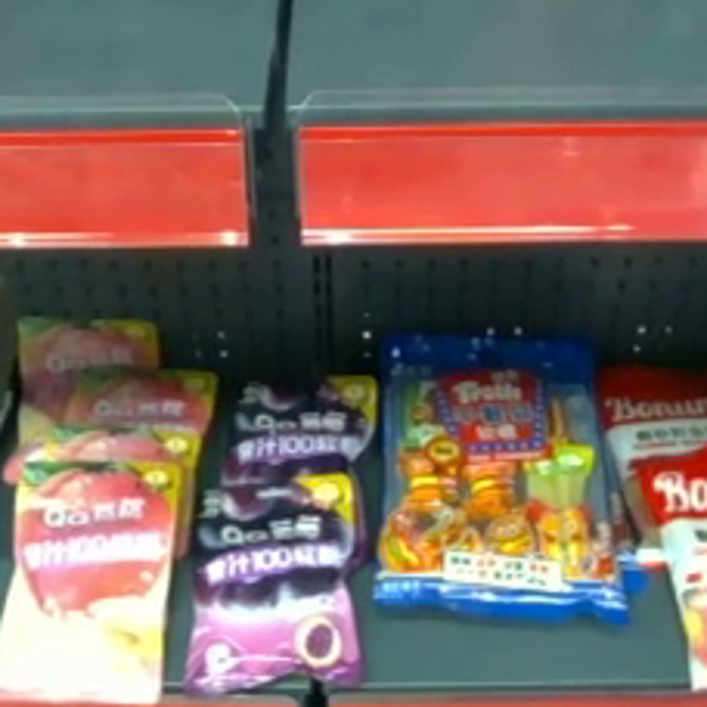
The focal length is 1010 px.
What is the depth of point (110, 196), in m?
0.349
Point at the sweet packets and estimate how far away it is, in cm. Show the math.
Pixel: (494, 469)
Opposite edges: (382, 474), (608, 481)
Apparent size = √((608 − 382)² + (481 − 474)²) = 226 px
Physical size ≈ 15.7 cm
Depth = focal length × physical size / apparent size = 1010 × 15.7 / 226 = 70.2 cm
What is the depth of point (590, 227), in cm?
34.8
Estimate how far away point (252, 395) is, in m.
0.792
